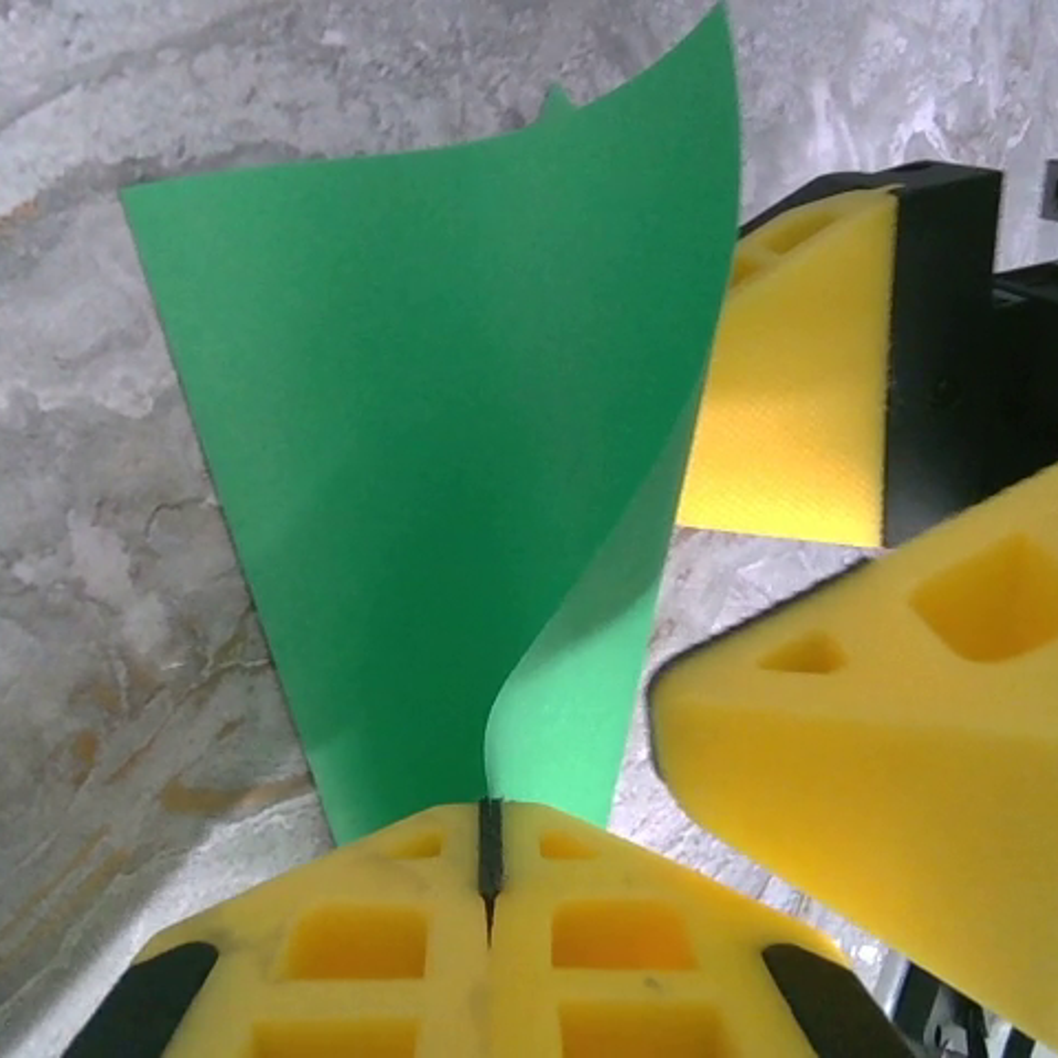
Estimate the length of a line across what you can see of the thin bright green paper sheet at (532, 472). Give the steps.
Actual size: about 8.7 cm
Opposite edges: (436, 151), (619, 759)
Size in pixels = sqrt((619 - 436)^2 + (759 - 151)^2) = 635 px
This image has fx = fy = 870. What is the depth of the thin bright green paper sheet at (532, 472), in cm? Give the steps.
Depth = focal length * actual size / size in pixels = 870 * 8.7 / 635 = 11.9 cm
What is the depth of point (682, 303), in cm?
11.6
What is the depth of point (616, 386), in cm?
11.9
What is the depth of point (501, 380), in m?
0.120
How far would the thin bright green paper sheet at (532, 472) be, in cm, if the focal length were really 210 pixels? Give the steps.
Depth = focal length * actual size / size in pixels = 210 * 8.7 / 635 = 2.9 cm
